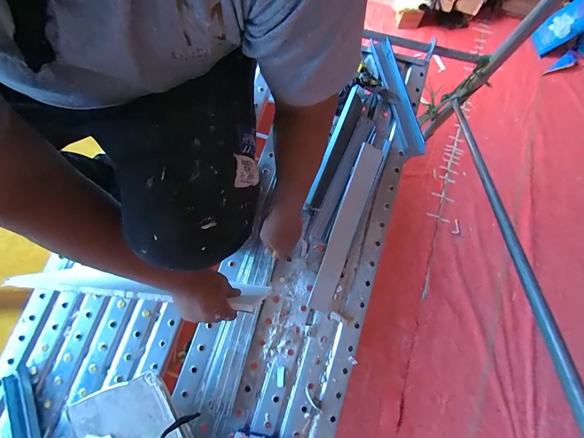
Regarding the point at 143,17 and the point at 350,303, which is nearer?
the point at 143,17

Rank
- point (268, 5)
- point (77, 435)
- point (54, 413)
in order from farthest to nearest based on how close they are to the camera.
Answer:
point (54, 413) > point (77, 435) > point (268, 5)

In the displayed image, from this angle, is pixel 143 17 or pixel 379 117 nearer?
pixel 143 17

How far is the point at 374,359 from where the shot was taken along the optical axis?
2429 millimetres

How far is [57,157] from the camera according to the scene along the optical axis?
30.8 centimetres

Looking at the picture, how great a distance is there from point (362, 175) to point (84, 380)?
2.738 ft

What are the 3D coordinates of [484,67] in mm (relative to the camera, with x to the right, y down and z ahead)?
(594, -469, 824)

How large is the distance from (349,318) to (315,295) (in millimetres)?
97

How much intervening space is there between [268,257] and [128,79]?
1.519ft

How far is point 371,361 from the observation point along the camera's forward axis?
95.84 inches

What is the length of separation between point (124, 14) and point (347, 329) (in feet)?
2.13

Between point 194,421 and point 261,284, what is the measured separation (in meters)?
0.34

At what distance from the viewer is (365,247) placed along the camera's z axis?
67.5cm

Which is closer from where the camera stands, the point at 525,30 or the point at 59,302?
the point at 59,302

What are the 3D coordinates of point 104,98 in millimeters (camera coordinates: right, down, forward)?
(-216, -139, 307)

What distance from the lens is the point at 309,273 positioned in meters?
0.66

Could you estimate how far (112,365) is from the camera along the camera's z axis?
629mm

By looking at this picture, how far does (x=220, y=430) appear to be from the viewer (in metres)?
0.60

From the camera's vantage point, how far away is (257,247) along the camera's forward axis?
665mm

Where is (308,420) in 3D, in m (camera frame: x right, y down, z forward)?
(0.037, 0.452, 0.597)

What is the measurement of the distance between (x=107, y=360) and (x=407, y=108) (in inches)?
39.41

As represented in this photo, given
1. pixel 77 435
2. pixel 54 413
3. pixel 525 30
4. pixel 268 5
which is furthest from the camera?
pixel 525 30

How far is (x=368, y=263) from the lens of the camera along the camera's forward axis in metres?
0.67
